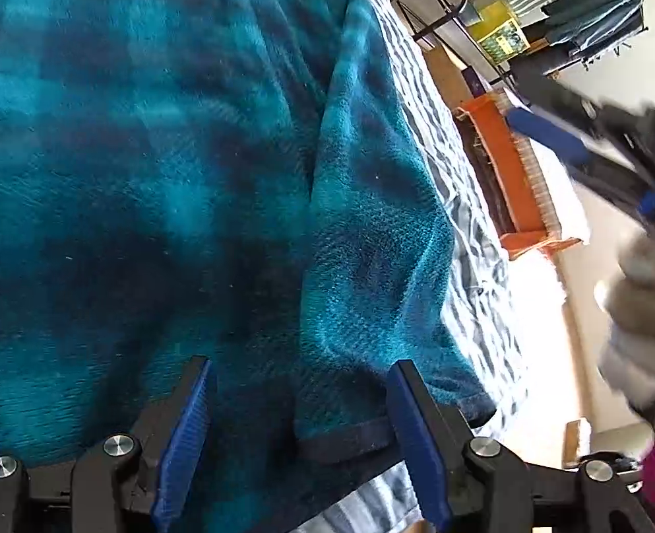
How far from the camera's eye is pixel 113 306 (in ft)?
0.34

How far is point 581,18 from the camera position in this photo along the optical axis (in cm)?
172.9

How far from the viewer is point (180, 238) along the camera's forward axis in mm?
124

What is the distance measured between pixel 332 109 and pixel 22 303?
0.544 feet

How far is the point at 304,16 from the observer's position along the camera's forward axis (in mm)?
240

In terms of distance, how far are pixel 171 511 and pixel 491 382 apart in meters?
0.28

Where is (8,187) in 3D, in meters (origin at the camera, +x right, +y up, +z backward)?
(-0.089, 0.023, -0.086)

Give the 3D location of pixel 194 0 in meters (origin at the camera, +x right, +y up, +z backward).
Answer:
(-0.065, 0.135, -0.166)

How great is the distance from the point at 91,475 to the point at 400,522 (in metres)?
0.17

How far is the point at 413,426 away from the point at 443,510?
0.091 feet

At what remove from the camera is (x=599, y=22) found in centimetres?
171.3

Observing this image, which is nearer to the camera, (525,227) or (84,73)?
(84,73)

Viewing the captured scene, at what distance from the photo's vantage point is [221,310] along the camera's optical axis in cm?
13.1

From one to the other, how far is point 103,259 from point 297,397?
78mm

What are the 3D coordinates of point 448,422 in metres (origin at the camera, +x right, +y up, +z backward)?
(0.029, -0.037, -0.089)

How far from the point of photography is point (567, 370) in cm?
230.7

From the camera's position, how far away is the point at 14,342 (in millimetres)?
79

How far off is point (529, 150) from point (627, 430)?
8.031 ft

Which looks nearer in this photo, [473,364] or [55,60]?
[55,60]

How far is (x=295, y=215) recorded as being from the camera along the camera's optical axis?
6.52 inches

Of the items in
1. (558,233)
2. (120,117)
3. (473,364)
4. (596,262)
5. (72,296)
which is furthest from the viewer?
(596,262)

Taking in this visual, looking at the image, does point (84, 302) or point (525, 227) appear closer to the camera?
point (84, 302)

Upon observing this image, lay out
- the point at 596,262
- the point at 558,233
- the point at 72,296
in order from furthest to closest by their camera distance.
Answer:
1. the point at 596,262
2. the point at 558,233
3. the point at 72,296
